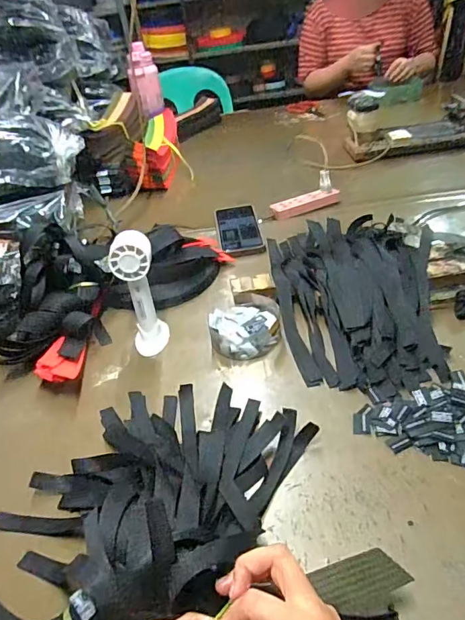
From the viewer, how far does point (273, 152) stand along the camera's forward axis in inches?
49.68

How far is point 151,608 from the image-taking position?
30.9 centimetres

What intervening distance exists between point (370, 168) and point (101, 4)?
6.175 ft

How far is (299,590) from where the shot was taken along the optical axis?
29.2cm

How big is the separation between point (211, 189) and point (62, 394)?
0.682 meters

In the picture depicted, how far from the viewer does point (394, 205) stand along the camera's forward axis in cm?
106.1

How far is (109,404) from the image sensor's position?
576mm

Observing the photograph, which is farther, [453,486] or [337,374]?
[337,374]

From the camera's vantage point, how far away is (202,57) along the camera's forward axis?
253.1cm

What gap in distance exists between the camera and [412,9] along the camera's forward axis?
168.5 cm

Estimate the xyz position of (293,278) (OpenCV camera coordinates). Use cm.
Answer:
(8.8, -4.5, 66.6)

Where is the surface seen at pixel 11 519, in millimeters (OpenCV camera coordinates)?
(-225, 213, 468)

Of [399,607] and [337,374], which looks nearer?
[399,607]

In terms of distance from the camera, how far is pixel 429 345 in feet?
1.915

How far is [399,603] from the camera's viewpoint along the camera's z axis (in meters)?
0.365

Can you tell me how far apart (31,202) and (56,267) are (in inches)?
3.93

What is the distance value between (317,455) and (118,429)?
233 mm

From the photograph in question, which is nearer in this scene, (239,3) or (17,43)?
(17,43)

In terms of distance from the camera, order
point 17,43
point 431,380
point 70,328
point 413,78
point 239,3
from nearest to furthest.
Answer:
point 431,380 < point 70,328 < point 17,43 < point 413,78 < point 239,3

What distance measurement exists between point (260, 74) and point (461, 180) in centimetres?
175.5

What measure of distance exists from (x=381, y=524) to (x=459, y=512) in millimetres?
76

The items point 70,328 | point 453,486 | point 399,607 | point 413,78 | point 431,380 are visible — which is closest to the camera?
point 399,607

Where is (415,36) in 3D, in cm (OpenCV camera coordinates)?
(68.2, -101.5, 173.2)
